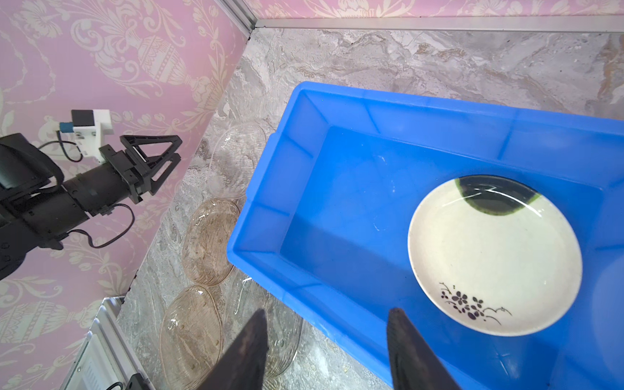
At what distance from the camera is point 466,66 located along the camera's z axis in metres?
0.323

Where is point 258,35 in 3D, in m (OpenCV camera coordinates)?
(-0.127, -0.358, 0.578)

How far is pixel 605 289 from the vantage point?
0.186 meters

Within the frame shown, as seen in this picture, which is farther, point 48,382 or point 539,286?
point 48,382

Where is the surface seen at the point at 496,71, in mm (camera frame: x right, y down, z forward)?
(243, -152, 302)

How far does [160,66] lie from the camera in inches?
21.13

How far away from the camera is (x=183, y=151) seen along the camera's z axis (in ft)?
2.092

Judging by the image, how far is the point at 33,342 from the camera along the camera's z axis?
0.542 metres

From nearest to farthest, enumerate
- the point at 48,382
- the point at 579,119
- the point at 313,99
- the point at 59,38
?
1. the point at 579,119
2. the point at 313,99
3. the point at 59,38
4. the point at 48,382

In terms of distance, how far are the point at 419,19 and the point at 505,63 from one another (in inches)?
6.17

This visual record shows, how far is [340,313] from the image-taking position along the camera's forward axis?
10.55 inches

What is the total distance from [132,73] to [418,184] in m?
0.582

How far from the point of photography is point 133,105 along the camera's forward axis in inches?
20.75

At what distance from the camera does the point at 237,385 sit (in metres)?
0.072

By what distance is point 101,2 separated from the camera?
440 millimetres

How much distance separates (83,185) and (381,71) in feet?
1.536

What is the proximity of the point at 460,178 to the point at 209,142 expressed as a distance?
0.509 metres

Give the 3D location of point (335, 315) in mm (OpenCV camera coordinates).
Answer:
(26, 118, 261)

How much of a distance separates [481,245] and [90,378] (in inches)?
30.96

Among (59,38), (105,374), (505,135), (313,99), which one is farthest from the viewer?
(105,374)

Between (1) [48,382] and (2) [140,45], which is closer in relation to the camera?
(2) [140,45]

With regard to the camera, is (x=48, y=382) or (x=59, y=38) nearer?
(x=59, y=38)

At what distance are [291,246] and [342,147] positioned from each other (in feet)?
0.543
